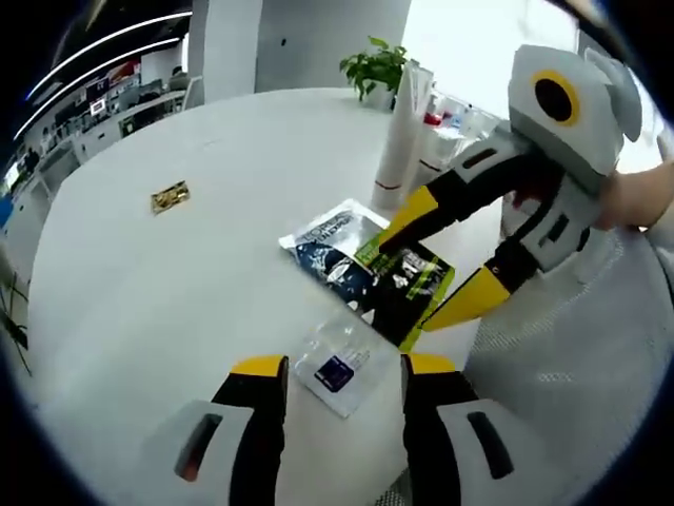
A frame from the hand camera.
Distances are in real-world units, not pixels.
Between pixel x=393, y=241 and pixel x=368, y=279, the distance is 7.5 cm.
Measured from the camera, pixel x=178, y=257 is 19.1 cm away.
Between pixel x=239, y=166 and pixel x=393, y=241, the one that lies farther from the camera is pixel x=239, y=166.
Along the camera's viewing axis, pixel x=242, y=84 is 204.4 cm out.
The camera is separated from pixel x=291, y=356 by 15.2 cm.
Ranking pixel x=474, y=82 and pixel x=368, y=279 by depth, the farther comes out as pixel x=474, y=82.
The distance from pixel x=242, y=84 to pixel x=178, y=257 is 303.9 cm.
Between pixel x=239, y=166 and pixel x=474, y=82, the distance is 232.8 cm.
